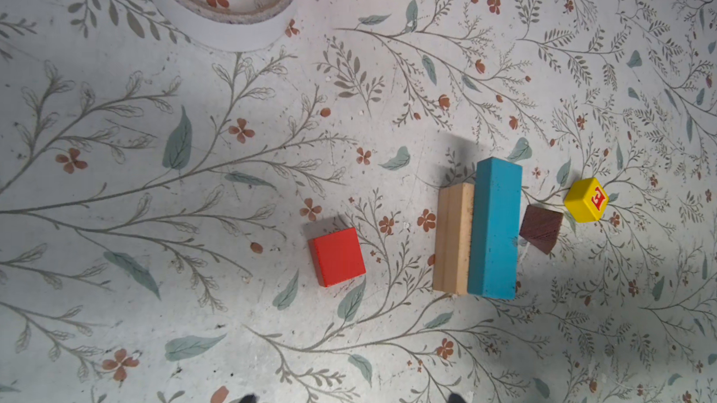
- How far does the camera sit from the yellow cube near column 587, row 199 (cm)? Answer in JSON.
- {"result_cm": 27.7}
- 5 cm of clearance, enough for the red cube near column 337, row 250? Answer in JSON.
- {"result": true}
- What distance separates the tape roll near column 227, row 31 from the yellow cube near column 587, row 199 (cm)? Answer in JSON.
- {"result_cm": 31.9}
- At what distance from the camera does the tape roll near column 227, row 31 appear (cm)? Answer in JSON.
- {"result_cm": 16.9}
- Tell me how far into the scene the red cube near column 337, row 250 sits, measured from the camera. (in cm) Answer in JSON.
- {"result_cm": 19.1}
